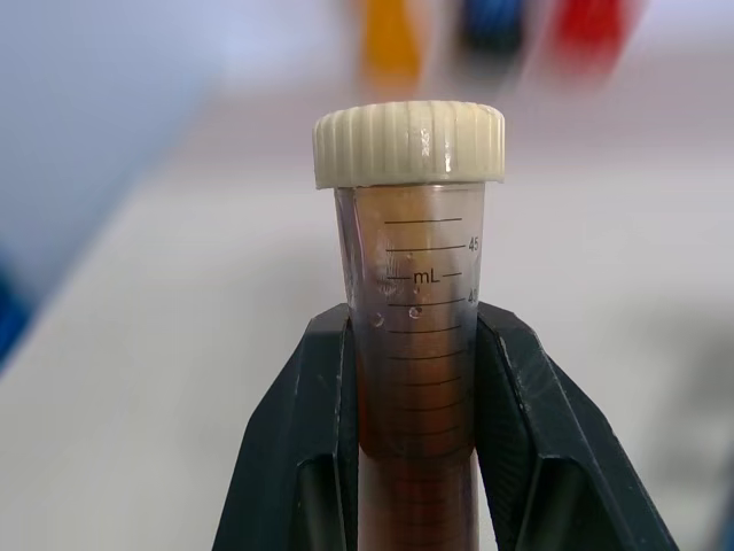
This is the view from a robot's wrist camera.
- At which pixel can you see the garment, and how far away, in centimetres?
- not found
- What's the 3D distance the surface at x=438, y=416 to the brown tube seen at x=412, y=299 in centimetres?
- 2.1 centimeters
